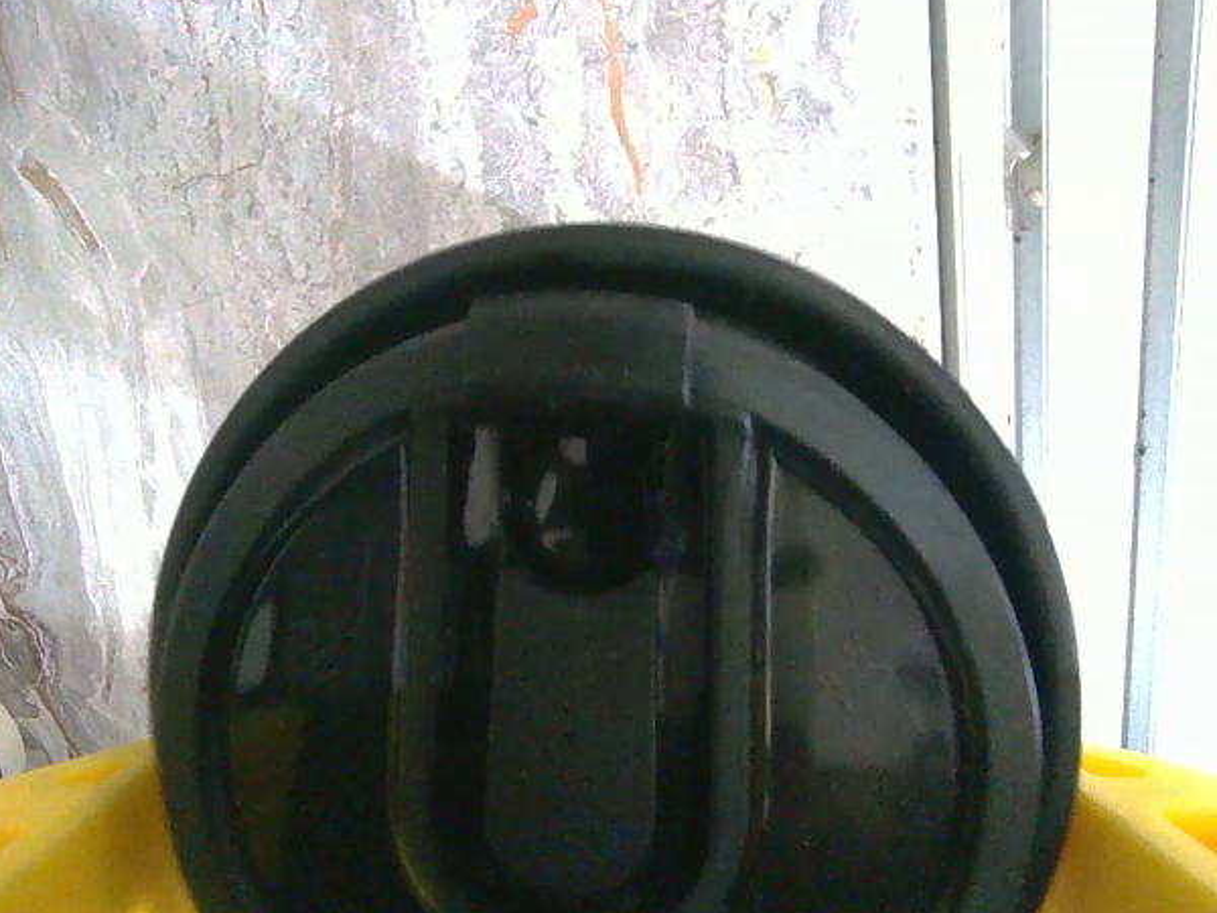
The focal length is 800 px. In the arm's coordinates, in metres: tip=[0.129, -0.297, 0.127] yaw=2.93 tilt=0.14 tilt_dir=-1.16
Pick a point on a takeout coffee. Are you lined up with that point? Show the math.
Takeout coffee: at (609, 640)
Where the gripper would land: (589, 777)
Gap right in the picture ~ 0.003 m
Gap up in the picture ~ 0.029 m
Picture right, in the arm's axes = (cos(yaw), sin(yaw)) = (cos(2.93), sin(2.93)) = (-0.978, 0.210)
Picture up, in the arm's axes = (-sin(yaw), cos(yaw)) = (-0.210, -0.978)
Move = gap right * picture right + gap up * picture up = 0.003 * (-0.978, 0.210) + 0.029 * (-0.210, -0.978) = (-0.009, -0.028) m
Target = tip + move = (0.129, -0.297) + (-0.009, -0.028) = (0.120, -0.325) m
Length of the move = sqrt((-0.009)**2 + (-0.028)**2) = 0.029 m
Lined up (within 0.02 m)? 0.029 >= 0.02, so no
